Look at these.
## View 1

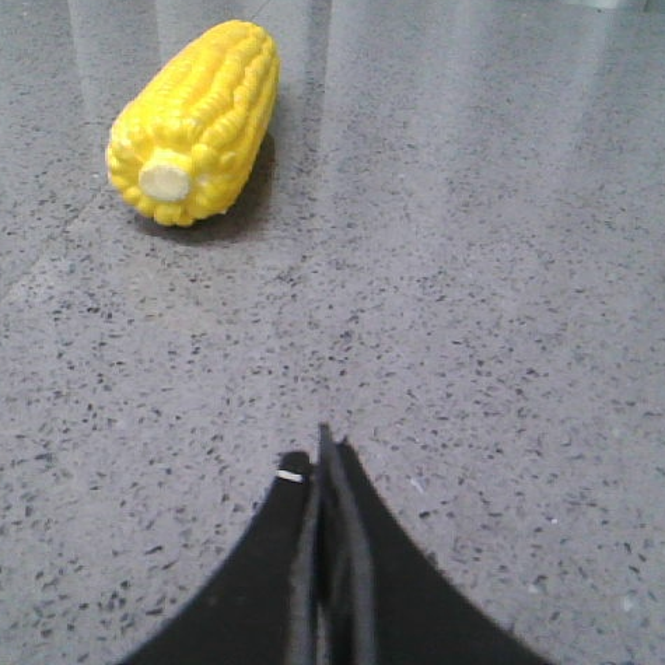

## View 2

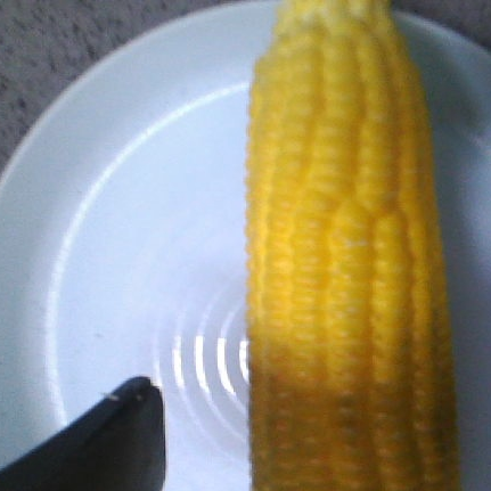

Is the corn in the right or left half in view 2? Right
